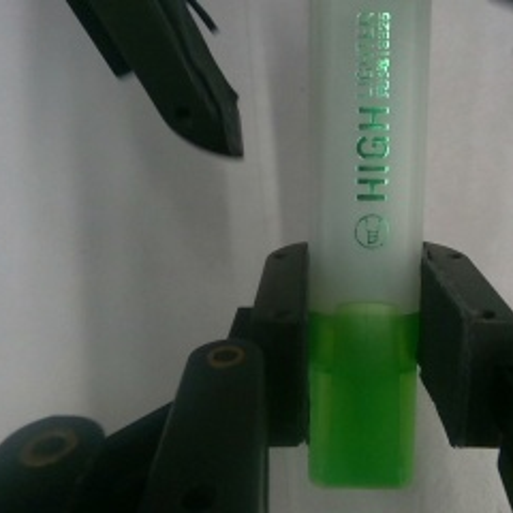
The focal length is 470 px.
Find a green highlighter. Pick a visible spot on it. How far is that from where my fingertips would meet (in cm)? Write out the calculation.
Where the fingertips would meet: at (358, 283), depth: about 11.2 cm
Green highlighter: at (368, 33), depth: about 7.4 cm
Forward = object depth - fingertip depth = 7.4 - 11.2 = -3.8 cm
Right of the fingertips: about -0.1 cm
Down from the fingertips: about -4.2 cm
Total distance = sqrt(forward^2 + right^2 + down^2) = sqrt((-3.8)^2 + (-0.1)^2 + (-4.2)^2) = 5.7 cm
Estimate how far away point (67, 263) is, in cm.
13.9
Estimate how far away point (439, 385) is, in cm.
7.9
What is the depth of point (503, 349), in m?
0.070
